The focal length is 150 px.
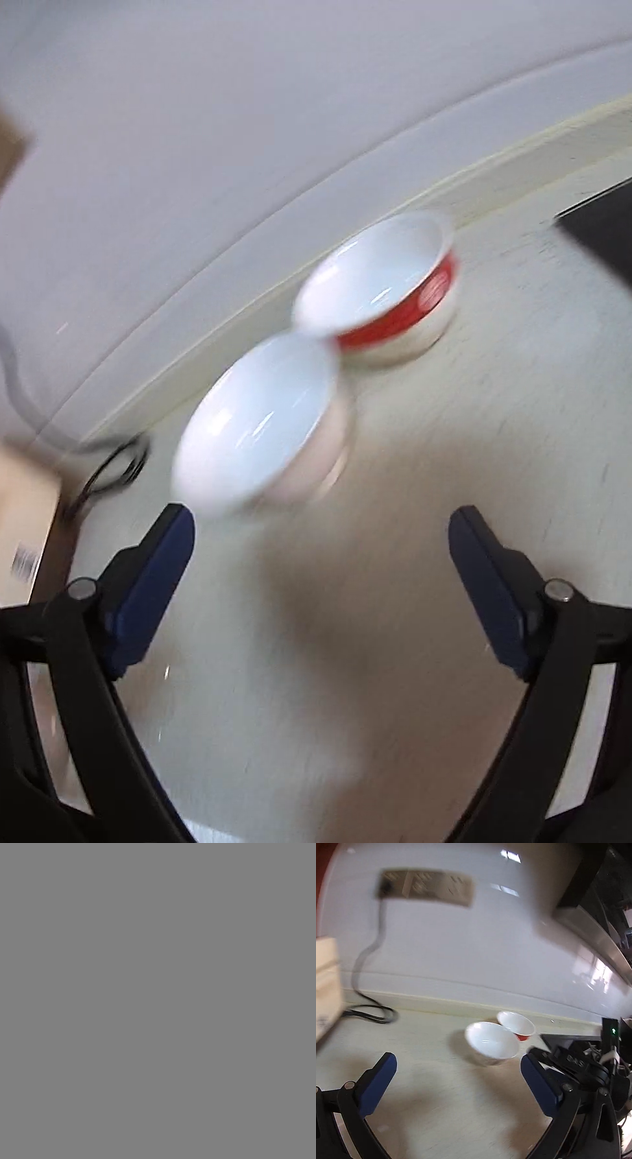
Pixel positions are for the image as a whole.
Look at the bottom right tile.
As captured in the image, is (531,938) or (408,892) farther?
(531,938)

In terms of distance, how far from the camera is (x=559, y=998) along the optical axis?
1.466ft

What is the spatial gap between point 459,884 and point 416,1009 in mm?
321

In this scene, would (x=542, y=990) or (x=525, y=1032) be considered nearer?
(x=525, y=1032)

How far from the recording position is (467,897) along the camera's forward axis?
275mm

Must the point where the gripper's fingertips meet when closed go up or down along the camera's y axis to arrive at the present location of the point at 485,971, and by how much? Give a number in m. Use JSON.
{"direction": "up", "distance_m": 0.114}

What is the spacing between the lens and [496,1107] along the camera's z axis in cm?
19.1

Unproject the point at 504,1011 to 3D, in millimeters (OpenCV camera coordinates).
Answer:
(81, 29, 392)

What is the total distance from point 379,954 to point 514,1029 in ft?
1.278

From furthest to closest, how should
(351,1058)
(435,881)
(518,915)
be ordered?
(518,915)
(435,881)
(351,1058)

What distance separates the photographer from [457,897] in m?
0.272

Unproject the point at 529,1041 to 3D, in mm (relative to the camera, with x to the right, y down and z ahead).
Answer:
(147, 103, 367)

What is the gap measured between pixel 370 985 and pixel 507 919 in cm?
38.0

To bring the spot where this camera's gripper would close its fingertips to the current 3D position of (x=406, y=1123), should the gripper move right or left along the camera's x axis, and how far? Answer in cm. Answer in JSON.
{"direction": "left", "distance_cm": 7.0}

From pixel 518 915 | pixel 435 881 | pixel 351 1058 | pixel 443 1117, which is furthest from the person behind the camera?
pixel 518 915

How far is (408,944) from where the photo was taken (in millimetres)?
303

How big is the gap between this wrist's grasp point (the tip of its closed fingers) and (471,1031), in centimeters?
15.7

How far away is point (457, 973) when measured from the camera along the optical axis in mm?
359

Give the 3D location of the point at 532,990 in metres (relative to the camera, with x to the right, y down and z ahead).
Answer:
(0.171, -0.031, 0.417)

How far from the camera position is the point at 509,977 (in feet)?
1.269

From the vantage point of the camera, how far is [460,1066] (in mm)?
251

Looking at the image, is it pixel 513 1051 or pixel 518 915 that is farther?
pixel 518 915

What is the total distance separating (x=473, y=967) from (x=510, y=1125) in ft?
1.097

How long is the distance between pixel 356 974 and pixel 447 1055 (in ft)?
1.007

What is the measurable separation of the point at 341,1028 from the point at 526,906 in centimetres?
51.4

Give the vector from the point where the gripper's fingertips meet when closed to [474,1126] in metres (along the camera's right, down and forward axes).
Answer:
(0.020, 0.129, 0.026)

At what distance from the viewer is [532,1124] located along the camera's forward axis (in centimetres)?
16.6
